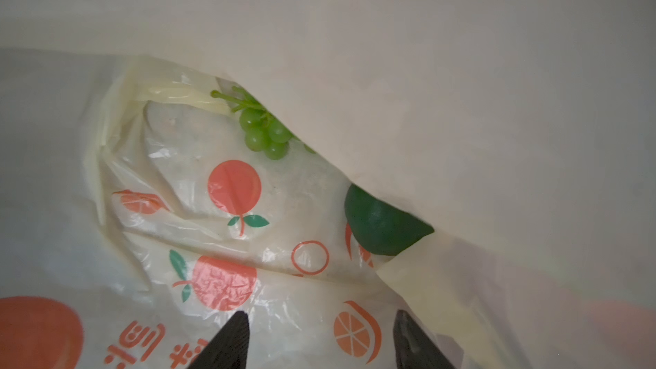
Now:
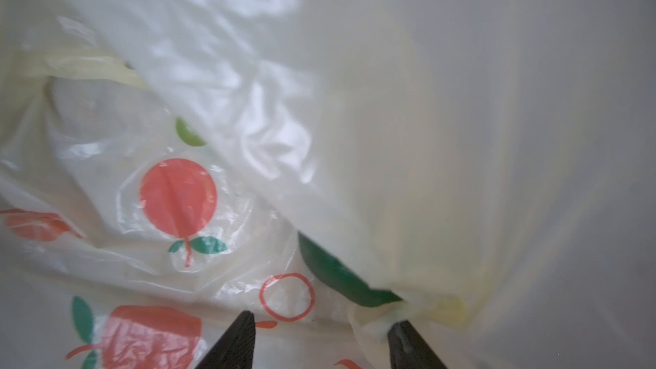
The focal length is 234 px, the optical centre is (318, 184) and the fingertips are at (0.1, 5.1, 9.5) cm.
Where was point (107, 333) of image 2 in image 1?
[196, 273]
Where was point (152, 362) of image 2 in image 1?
[226, 293]
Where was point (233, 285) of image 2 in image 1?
[272, 248]
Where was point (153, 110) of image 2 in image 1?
[218, 127]
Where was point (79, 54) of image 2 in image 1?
[171, 86]
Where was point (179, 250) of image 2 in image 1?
[235, 223]
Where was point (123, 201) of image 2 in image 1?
[196, 188]
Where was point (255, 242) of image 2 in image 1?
[288, 219]
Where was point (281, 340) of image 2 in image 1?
[306, 287]
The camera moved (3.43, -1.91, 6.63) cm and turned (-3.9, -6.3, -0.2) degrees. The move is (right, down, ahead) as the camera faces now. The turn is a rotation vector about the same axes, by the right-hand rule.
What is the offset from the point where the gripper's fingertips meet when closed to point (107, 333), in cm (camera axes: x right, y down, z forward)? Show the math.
In image 1: (196, 273)
Lens distortion: small
Corrected for the turn = (196, 273) rotated by (3.9, 6.3, 0.2) degrees = (229, 251)
Disparity in x = 229 - 107 = 122 px
Pixels from centre = 229 - 318 = -89 px
Depth = (focal length · move right - pixels from centre · move ahead) / disparity = (234 · 3.43 - (-89) · 6.63) / 122 = (802.62 - (-590.07)) / 122 = 1392.69 / 122 = 11.4 cm
Right of the camera ≈ -10.3 cm
Down from the camera ≈ 6.7 cm
Offset = (right, down, depth) - fingertips = (-10.3, 6.7, 11.4) - (0.1, 5.1, 9.5) = (-10.4, 1.6, 1.9) cm
Between the fingers? no
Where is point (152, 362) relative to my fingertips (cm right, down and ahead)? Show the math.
In image 1: (226, 293)
Lens distortion: small
Corrected for the turn = (226, 293) rotated by (3.9, 6.3, 0.2) degrees = (256, 270)
Disparity in x = 256 - 152 = 104 px
Pixels from centre = 256 - 318 = -62 px
Depth = (focal length · move right - pixels from centre · move ahead) / disparity = (234 · 3.43 - (-62) · 6.63) / 104 = (802.62 - (-411.06)) / 104 = 1213.68 / 104 = 11.7 cm
Right of the camera ≈ -8.4 cm
Down from the camera ≈ 8.3 cm
Offset = (right, down, depth) - fingertips = (-8.4, 8.3, 11.7) - (0.1, 5.1, 9.5) = (-8.5, 3.2, 2.2) cm
Between the fingers? no
